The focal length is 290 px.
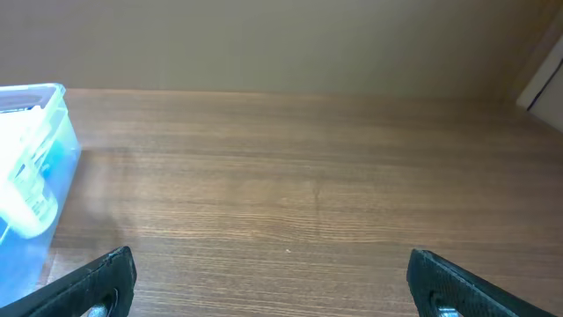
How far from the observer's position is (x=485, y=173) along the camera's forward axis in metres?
0.411

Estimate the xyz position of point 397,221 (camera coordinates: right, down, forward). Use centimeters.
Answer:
(13.8, 7.5, 33.3)

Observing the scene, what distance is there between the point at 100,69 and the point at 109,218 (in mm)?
400

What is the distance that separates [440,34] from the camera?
0.537 meters

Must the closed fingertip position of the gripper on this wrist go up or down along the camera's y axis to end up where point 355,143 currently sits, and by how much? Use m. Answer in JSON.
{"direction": "up", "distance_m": 0.058}

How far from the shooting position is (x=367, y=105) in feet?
1.909

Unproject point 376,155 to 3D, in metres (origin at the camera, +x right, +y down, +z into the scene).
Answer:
(0.150, -0.003, 0.438)

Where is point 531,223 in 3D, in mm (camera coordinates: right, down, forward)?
(301, 78, 337)

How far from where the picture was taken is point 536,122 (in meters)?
0.550

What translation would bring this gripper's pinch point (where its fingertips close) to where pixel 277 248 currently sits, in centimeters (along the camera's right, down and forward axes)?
(-0.1, 6.0, 20.1)

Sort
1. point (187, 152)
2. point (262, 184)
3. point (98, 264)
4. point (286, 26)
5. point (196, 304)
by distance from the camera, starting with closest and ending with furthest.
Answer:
point (98, 264)
point (196, 304)
point (262, 184)
point (187, 152)
point (286, 26)

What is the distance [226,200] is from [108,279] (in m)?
0.274

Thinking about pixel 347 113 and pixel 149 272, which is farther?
pixel 347 113

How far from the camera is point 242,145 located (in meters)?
0.447

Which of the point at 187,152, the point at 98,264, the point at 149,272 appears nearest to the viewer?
the point at 98,264

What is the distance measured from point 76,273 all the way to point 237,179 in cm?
31.1

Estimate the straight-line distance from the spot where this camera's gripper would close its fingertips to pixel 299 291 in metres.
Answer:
0.188

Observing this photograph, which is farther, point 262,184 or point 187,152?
point 187,152

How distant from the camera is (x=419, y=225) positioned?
0.328 m

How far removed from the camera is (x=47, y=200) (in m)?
0.275

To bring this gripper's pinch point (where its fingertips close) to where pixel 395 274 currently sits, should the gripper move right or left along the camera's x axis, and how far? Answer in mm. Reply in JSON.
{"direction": "right", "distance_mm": 114}

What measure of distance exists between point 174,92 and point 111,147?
213 millimetres

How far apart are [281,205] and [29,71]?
61.7cm

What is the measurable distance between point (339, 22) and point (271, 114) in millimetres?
211

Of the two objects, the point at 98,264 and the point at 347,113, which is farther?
the point at 347,113

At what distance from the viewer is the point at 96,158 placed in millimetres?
407

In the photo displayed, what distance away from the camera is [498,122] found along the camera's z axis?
54.3 centimetres
